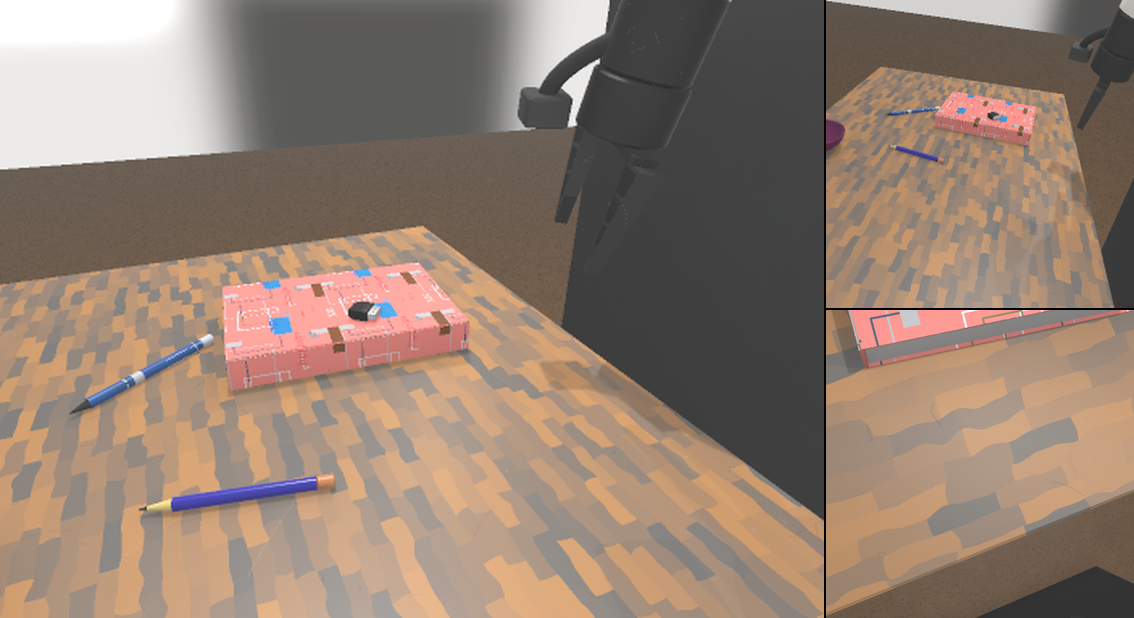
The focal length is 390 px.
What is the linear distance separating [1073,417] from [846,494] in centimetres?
12.4

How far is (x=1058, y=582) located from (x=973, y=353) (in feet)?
2.630

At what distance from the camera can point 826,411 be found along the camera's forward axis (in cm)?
18.6

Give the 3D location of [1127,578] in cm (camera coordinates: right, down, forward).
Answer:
(35.4, 27.3, 94.4)

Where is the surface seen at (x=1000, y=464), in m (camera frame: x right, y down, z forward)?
(0.010, 0.000, 0.202)

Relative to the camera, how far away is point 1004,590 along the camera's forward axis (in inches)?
34.81

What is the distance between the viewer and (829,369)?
0.613 ft

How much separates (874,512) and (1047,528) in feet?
2.488

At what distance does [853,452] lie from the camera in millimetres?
188

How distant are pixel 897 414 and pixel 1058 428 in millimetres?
84

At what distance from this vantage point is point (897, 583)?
19.0 centimetres

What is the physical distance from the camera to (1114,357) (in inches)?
8.52

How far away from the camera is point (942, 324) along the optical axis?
0.554 ft

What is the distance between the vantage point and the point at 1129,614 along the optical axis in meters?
0.675

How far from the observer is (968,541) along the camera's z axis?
7.78 inches

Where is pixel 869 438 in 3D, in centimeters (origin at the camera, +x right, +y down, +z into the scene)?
(-5.4, -1.2, 19.0)
